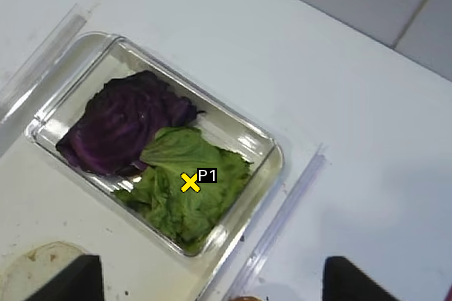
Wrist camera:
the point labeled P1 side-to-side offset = 0.020 meters to the left
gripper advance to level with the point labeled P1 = 0.270 meters
